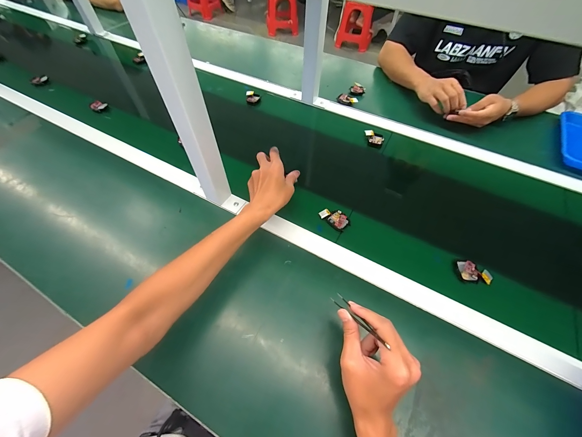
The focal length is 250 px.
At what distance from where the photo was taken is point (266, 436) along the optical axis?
0.328 metres

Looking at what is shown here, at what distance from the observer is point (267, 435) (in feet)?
1.078

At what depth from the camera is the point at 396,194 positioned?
1297 mm

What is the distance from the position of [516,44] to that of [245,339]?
107.3 cm

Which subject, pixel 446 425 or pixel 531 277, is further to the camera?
pixel 531 277

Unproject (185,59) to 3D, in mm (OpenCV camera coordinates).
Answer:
(-134, -202, 312)

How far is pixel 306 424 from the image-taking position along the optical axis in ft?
1.098

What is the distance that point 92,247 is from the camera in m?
0.462

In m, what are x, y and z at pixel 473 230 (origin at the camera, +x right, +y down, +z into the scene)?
(0.893, 0.061, 1.200)

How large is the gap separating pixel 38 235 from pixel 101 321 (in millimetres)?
386

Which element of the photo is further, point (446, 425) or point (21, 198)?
point (21, 198)

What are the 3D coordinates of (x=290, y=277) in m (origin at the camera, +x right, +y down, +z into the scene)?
(-0.002, 0.105, 0.440)

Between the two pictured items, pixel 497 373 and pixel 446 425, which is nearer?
pixel 446 425

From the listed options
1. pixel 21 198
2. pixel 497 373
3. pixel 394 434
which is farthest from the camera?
pixel 21 198

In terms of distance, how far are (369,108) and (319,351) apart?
2.205 ft

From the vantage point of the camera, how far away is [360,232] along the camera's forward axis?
499mm

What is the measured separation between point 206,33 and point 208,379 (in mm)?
1183

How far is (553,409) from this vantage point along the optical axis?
1.163ft

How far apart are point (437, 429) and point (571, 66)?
100.5 centimetres

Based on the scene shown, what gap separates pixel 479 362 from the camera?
37.5 centimetres

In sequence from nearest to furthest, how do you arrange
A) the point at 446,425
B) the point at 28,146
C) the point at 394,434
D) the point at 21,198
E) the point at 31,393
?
1. the point at 31,393
2. the point at 394,434
3. the point at 446,425
4. the point at 21,198
5. the point at 28,146

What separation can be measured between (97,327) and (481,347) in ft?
1.726

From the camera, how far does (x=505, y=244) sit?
107.9cm
